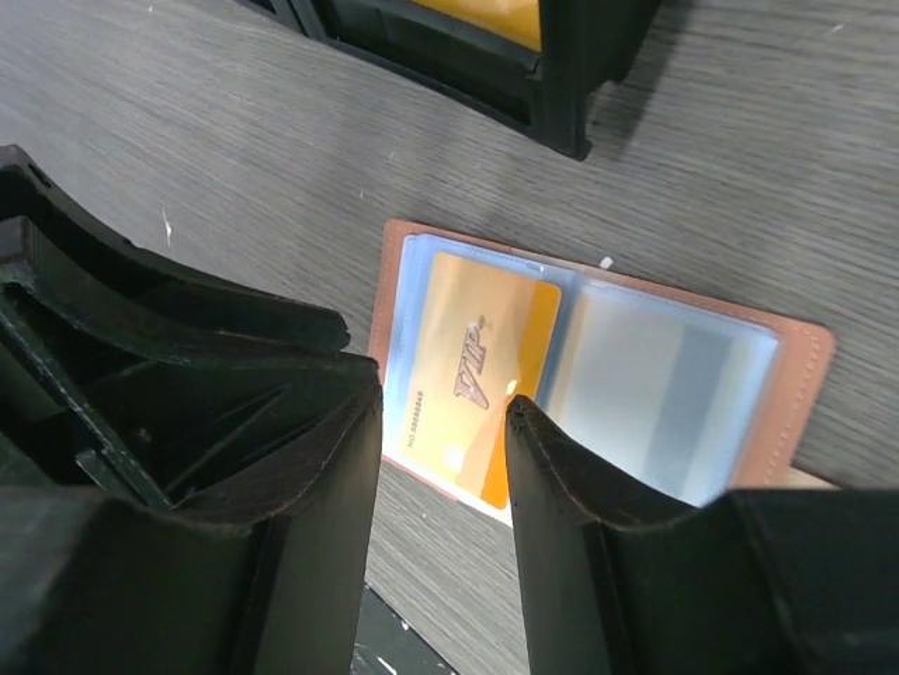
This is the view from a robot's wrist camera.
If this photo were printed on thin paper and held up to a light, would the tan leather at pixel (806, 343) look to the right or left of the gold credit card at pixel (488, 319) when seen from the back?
Left
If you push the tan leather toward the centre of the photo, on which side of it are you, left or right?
Right
